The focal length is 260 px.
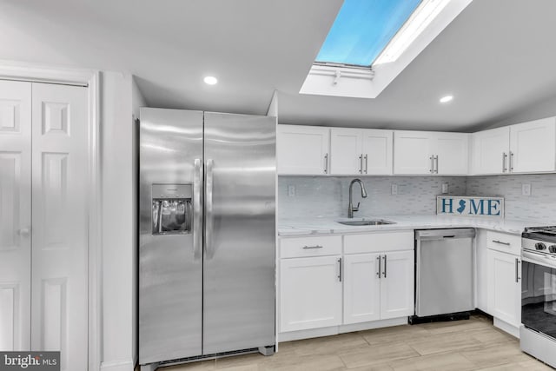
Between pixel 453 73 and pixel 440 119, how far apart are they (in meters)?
0.88

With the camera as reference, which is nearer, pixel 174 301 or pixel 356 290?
pixel 174 301

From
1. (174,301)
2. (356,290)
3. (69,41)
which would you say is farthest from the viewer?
(356,290)

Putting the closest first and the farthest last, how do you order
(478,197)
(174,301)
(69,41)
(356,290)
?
(69,41) < (174,301) < (356,290) < (478,197)

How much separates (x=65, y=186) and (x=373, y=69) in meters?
2.53

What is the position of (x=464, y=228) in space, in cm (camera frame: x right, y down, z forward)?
(179, 41, 249)

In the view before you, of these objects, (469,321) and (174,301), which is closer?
(174,301)

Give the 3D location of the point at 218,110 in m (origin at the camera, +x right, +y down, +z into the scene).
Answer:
(-0.57, -0.72, 2.48)

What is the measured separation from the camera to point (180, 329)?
186 centimetres

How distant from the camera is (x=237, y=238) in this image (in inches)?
76.8

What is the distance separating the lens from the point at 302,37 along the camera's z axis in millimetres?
1576

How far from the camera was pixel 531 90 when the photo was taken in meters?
2.33

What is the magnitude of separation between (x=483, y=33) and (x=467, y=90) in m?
0.73

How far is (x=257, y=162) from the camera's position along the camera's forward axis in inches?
78.3

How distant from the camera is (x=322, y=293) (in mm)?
2215

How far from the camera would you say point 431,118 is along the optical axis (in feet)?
9.21

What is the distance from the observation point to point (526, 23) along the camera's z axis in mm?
1636

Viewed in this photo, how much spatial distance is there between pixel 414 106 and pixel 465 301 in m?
1.94

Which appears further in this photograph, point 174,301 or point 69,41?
point 174,301

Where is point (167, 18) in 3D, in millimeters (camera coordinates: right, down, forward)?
(-599, -902, 1399)

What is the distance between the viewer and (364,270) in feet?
7.57

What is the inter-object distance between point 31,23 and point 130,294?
5.54 feet

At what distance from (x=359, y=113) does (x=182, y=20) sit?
1820 mm
